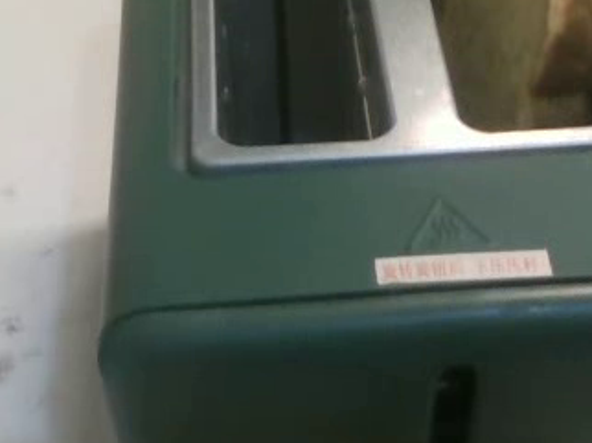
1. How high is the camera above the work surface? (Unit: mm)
The camera is at 296 mm.
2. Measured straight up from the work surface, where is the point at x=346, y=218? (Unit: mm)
It's 159 mm up.
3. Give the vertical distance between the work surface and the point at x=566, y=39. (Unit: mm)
It's 166 mm up.
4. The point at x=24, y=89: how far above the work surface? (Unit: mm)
Its height is 0 mm.
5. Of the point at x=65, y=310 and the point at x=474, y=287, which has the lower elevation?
It's the point at x=65, y=310.
